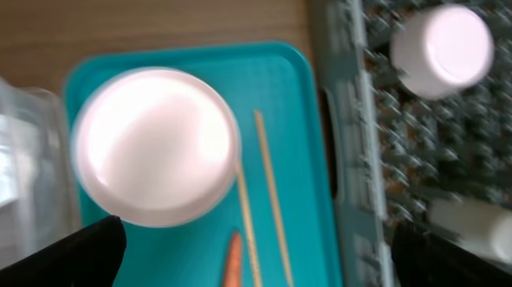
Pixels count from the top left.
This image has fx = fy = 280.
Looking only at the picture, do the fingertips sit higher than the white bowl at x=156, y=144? No.
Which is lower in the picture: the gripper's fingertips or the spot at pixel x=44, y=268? In the picture, the spot at pixel x=44, y=268 appears lower than the gripper's fingertips.
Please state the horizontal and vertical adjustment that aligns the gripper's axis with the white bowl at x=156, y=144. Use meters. Go 0.127m left and 0.094m down.
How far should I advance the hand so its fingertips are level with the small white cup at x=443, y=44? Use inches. About 10.6in along the axis.
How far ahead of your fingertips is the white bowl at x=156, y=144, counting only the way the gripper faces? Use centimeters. 23.2cm more.
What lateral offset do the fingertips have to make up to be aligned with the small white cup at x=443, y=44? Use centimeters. My estimate is 21.4cm right.
